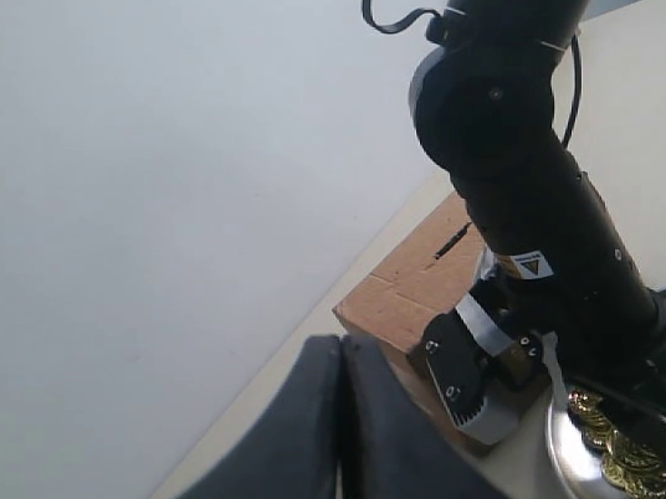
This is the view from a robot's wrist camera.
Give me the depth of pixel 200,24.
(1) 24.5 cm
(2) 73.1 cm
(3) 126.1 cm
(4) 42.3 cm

(2)

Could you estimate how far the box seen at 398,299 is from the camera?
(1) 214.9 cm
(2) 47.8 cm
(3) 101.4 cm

(2)

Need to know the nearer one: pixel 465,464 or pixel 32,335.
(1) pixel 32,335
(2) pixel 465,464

(2)

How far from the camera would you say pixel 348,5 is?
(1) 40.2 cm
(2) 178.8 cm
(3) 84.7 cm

(3)

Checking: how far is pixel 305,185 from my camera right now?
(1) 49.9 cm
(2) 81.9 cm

(2)

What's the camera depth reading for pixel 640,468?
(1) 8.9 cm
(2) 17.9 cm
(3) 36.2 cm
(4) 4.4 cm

(3)

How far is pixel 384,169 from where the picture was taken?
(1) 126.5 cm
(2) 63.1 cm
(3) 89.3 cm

(3)

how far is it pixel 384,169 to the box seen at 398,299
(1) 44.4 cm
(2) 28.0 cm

(1)

